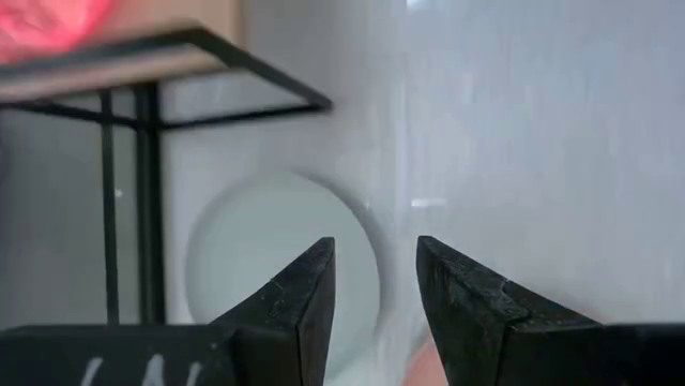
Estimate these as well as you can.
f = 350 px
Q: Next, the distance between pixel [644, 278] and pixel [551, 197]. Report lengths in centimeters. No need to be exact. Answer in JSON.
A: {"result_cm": 8}
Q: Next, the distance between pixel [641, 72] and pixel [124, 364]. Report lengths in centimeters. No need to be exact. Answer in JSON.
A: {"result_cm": 33}
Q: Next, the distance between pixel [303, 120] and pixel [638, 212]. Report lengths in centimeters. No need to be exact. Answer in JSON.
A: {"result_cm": 27}
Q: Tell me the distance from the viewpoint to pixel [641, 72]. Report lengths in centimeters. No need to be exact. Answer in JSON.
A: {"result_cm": 24}
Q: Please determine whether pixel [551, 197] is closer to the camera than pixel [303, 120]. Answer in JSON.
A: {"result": true}
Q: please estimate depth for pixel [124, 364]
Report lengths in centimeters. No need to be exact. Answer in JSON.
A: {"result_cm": 4}
